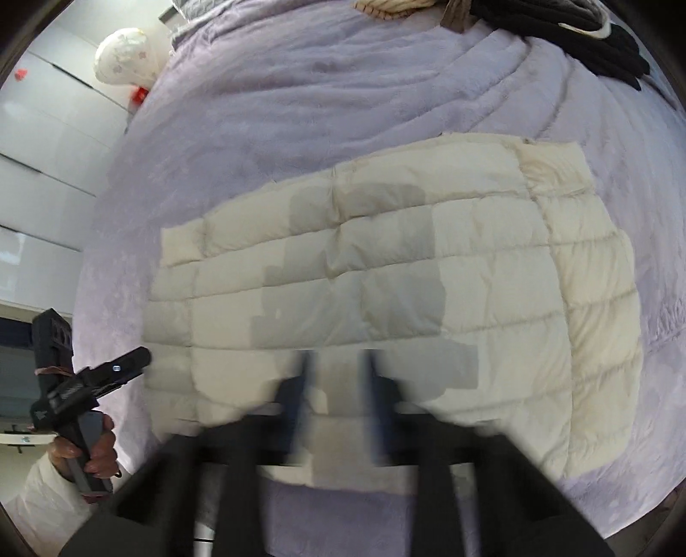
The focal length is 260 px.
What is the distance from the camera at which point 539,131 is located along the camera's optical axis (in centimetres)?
18.3

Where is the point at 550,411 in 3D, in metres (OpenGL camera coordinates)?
(0.162, -0.095, -0.138)

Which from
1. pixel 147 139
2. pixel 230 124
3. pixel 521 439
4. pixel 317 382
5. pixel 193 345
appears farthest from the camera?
pixel 147 139

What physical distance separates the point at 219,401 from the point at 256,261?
0.526 ft

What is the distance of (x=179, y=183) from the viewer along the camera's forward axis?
1.306 ft

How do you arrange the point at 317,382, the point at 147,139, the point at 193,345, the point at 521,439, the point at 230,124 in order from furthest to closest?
the point at 147,139 > the point at 230,124 > the point at 193,345 > the point at 317,382 > the point at 521,439

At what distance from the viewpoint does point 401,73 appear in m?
0.265

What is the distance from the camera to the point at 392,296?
0.197 m

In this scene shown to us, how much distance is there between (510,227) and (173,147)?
25.35 inches

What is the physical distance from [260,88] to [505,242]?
0.459 meters

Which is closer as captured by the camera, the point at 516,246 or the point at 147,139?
the point at 516,246

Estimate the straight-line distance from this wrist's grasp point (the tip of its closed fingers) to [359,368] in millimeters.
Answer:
84

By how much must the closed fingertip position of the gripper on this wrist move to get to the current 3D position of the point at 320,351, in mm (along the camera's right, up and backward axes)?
(-19, -18, -93)

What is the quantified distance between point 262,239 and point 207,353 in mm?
145

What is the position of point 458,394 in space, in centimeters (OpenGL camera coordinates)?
(8.8, -7.9, -17.2)

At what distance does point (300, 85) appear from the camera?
0.322m

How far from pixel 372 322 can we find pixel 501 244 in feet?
0.393

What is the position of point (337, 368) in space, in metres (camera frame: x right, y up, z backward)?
(-0.002, -0.066, -0.213)

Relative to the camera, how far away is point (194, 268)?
11.36 inches

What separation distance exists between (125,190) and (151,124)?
26.3 centimetres

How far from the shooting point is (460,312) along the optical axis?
7.05 inches

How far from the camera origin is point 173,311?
0.981 feet

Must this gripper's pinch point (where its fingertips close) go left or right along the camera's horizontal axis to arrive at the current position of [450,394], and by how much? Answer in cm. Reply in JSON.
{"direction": "right", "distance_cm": 8.2}

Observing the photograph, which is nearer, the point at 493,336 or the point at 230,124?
the point at 493,336

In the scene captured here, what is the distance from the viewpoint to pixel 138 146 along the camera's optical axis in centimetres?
57.5

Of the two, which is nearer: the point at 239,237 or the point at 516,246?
the point at 516,246

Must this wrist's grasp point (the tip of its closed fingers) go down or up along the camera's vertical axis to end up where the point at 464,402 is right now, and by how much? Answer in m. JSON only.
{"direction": "down", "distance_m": 0.049}
